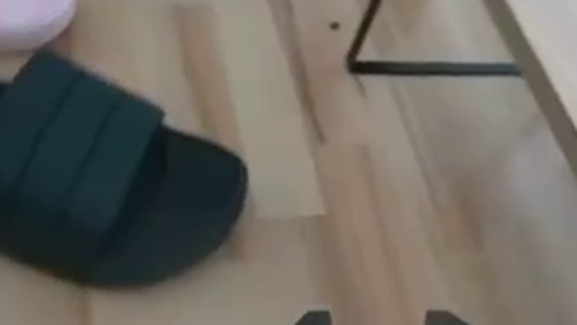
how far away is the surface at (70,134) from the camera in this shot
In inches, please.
12.0 in from the camera.
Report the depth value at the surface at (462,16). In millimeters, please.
I'd estimate 520 mm.
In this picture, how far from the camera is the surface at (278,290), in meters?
The surface at (278,290) sits about 0.340 m away.
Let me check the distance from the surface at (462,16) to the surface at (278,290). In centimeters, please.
Straight line: 29.4 cm.
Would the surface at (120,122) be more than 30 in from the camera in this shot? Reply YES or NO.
NO.
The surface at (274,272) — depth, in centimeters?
The camera is 34.7 cm from the surface at (274,272).
